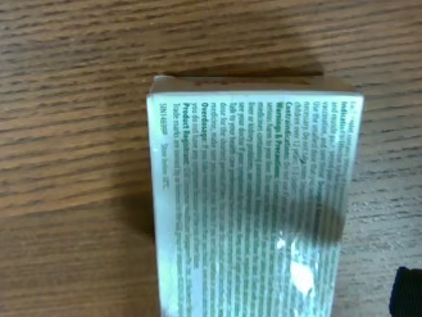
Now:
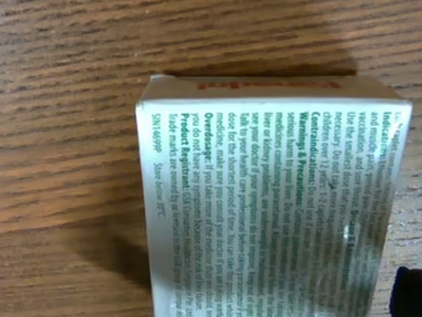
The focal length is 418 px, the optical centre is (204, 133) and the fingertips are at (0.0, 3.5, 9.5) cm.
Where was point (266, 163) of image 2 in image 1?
[250, 143]
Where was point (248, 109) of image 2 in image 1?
[235, 100]
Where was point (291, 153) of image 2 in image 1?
[270, 135]
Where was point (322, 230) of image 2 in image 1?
[296, 198]
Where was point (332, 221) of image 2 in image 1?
[303, 190]
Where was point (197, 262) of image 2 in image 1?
[195, 227]
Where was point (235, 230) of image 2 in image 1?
[226, 199]
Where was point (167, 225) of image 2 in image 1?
[170, 195]
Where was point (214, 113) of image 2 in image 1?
[209, 103]
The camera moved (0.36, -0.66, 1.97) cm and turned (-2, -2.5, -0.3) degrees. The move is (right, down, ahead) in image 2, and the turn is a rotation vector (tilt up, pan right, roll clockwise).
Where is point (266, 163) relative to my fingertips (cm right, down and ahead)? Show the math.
Same point in image 1: (250, 143)
Lens distortion: small
Without the rotation = (250, 143) rotated by (2, 2.5, 0.3) degrees = (269, 129)
Parallax in y = 129 − 163 = -34 px
Pixels from centre = 129 − 133 = -4 px
Depth = (focal length × move down − pixels from centre × move ahead) / parallax = (418 × (-0.66) − (-4) × 1.97) / (-34) = (-275.88 − (-7.88)) / (-34) = -268 / (-34) = 7.9 cm
Right of the camera = (x − centre x) × depth / focal length = (266 − 204) × 7.9 / 418 = 1.2 cm
Down from the camera = (y − centre y) × depth / focal length = (163 − 133) × 7.9 / 418 = 0.6 cm
From the fingertips = (right, down, depth) − fingertips = (1.2, 0.6, 7.9) − (0.0, 3.5, 9.5) = (1.2, -2.9, -1.6) cm
Is that point where the fingertips would close? no
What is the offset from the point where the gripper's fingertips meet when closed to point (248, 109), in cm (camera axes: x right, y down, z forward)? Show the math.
Same point in image 1: (235, 100)
Lens distortion: small
Without the rotation = (235, 100) rotated by (2, 2.5, 0.3) degrees = (254, 85)
Parallax in y = 85 − 109 = -24 px
Pixels from centre = 85 − 133 = -48 px
Depth = (focal length × move down − pixels from centre × move ahead) / parallax = (418 × (-0.66) − (-48) × 1.97) / (-24) = (-275.88 − (-94.56)) / (-24) = -181.32 / (-24) = 7.6 cm
Right of the camera = (x − centre x) × depth / focal length = (248 − 204) × 7.6 / 418 = 0.8 cm
Down from the camera = (y − centre y) × depth / focal length = (109 − 133) × 7.6 / 418 = -0.4 cm
From the fingertips = (right, down, depth) − fingertips = (0.8, -0.4, 7.6) − (0.0, 3.5, 9.5) = (0.8, -3.9, -1.9) cm
Is that point where the fingertips would close? no
